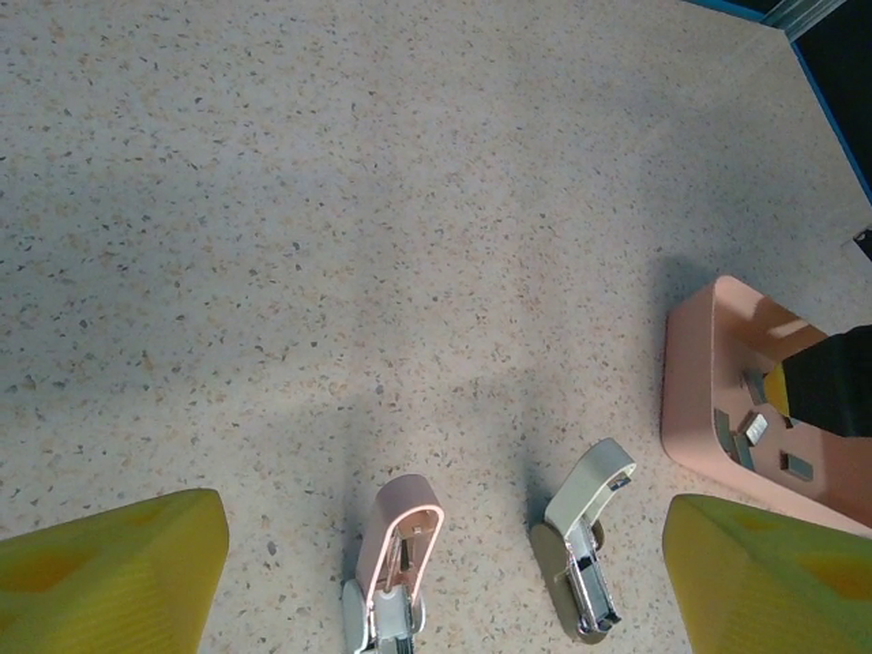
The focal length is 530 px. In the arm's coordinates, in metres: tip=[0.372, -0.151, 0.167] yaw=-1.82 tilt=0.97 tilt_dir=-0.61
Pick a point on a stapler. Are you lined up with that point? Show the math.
Stapler: pixel (398, 552)
Going straight down, the gripper lands at: (272, 538)
Error right in the image: about 0.039 m
Error up in the image: about -0.004 m
Image right, in the arm's axes = (cos(yaw), sin(yaw)) = (cos(-1.82), sin(-1.82)) = (-0.247, -0.969)
Image up, in the arm's axes = (-sin(yaw), cos(yaw)) = (0.969, -0.247)
Move = error right * image right + error up * image up = 0.039 * (-0.247, -0.969) + (-0.004) * (0.969, -0.247) = (-0.014, -0.037) m
Target = tip + move = (0.372, -0.151) + (-0.014, -0.037) = (0.358, -0.188) m
Length of the move = sqrt((-0.014)^2 + (-0.037)^2) = 0.040 m
Lined up (within 0.02 m)? 0.040 >= 0.02, so no
